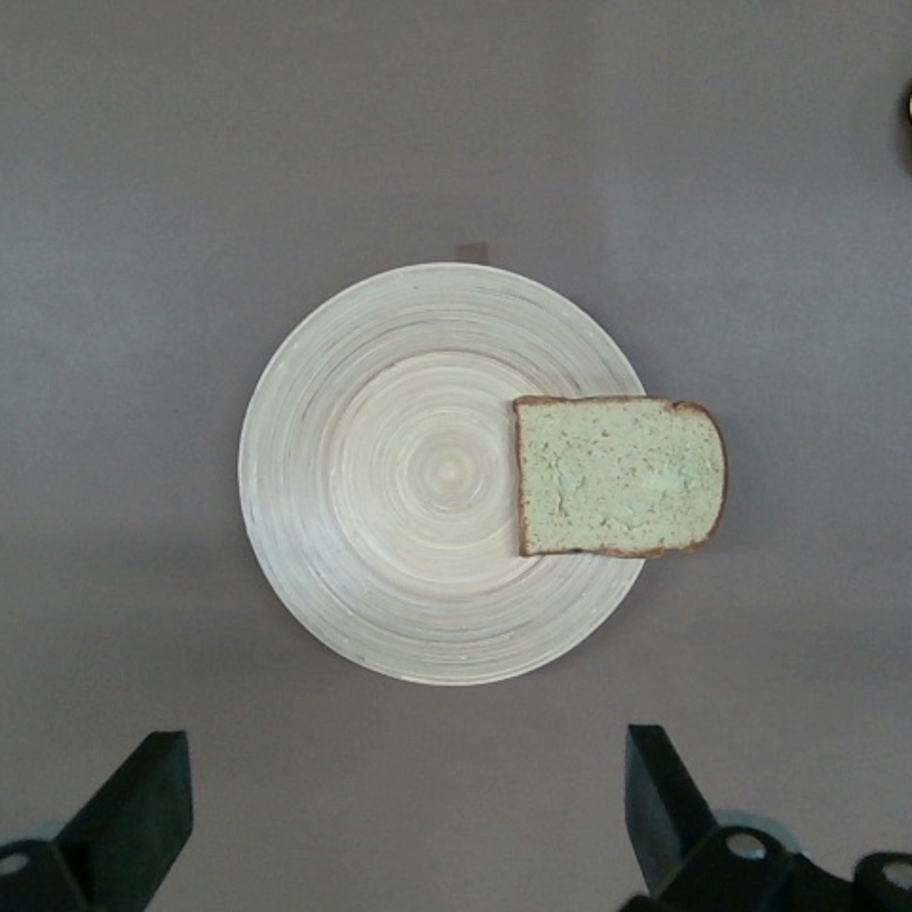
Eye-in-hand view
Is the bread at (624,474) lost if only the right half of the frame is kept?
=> No
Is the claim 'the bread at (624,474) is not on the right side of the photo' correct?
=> No
